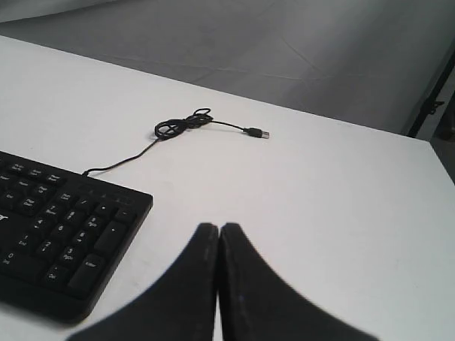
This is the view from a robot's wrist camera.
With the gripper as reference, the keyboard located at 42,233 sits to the left.
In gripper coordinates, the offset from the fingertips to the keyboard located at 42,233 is 13.3 cm left, 7.8 cm down and 15.4 cm forward.
